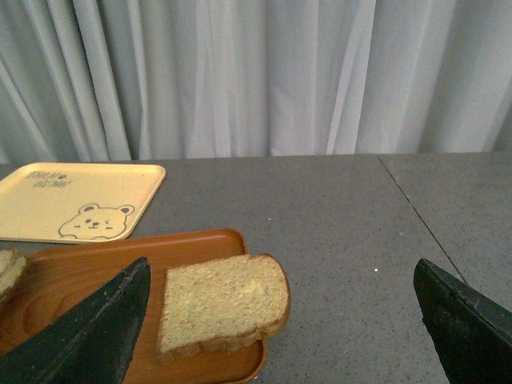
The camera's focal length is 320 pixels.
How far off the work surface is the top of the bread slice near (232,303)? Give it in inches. 1.4
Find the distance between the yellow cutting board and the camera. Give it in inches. 22.0
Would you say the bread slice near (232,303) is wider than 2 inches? yes
